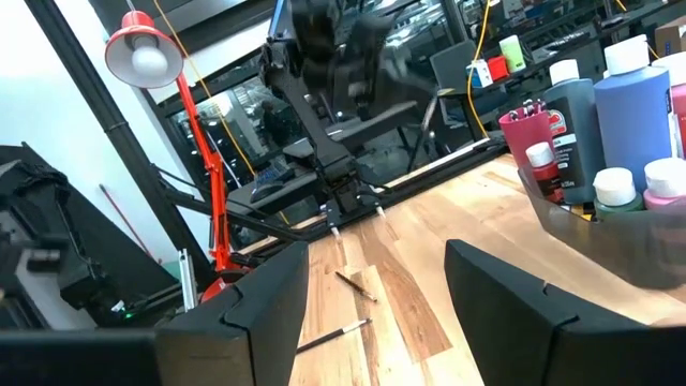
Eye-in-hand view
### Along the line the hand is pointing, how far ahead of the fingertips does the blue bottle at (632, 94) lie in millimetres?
197 millimetres

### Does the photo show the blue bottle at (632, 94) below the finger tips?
No

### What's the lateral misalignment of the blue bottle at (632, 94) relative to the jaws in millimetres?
Right by 219 millimetres

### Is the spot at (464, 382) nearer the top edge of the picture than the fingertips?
No

